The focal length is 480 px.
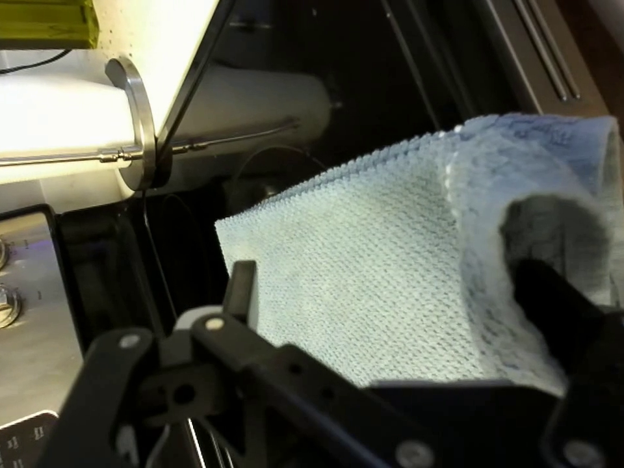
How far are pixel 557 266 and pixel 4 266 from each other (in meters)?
0.615

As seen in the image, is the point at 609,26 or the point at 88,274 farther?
the point at 88,274

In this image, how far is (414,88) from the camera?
23.2 cm

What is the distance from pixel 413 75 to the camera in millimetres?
231

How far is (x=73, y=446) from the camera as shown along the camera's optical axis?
79mm

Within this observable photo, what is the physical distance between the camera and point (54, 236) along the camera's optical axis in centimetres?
60.2

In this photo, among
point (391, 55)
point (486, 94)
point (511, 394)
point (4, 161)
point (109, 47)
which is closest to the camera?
point (511, 394)

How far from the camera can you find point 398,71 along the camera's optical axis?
0.238 m

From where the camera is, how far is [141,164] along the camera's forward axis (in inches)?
22.50

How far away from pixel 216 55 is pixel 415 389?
0.359m

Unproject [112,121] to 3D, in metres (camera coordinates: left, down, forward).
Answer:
(0.235, -0.133, 0.556)

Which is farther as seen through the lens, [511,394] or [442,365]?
[442,365]

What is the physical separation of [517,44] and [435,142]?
83 mm

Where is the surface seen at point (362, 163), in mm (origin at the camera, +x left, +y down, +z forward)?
(-27, -38, 258)

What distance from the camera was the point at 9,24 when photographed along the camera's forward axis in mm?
618

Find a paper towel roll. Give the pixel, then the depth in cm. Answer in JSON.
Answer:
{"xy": [12, 130], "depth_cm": 50.2}

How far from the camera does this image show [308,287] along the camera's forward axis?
1.056 ft

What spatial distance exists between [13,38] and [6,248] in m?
0.283
